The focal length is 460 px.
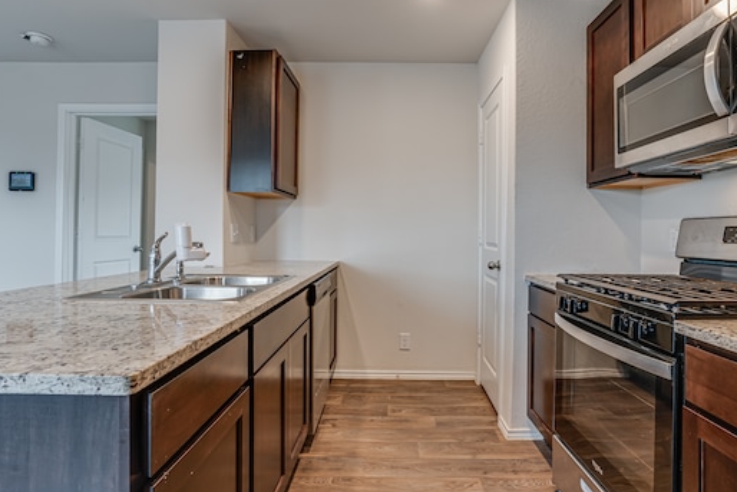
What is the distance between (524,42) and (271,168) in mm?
1557

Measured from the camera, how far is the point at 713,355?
0.97m

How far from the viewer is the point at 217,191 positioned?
2.76 m

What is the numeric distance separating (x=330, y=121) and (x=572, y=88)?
1.70 metres

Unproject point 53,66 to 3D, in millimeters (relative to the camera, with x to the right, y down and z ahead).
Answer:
(-2295, -1314, 3466)

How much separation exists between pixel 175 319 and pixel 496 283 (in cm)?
200

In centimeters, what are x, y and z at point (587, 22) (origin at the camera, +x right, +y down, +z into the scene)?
(115, -117, 232)

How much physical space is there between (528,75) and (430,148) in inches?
42.4

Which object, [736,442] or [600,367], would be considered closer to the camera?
[736,442]

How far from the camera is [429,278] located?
10.9 feet

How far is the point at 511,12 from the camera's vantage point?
2385 millimetres

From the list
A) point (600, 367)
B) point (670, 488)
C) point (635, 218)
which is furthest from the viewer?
point (635, 218)

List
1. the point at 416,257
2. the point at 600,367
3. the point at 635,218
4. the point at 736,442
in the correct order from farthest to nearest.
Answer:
the point at 416,257 → the point at 635,218 → the point at 600,367 → the point at 736,442

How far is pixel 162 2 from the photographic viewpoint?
2532 millimetres

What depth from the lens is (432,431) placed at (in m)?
2.47

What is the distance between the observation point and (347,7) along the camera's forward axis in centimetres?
253

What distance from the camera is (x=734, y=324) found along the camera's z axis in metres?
1.00

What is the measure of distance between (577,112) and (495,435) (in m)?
1.76

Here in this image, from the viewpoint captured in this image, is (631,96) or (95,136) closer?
(631,96)

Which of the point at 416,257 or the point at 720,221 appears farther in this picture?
the point at 416,257

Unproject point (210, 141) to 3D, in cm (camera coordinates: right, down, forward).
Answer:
(-94, -63, 277)

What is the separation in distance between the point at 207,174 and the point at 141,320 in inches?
71.6

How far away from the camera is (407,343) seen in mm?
3343
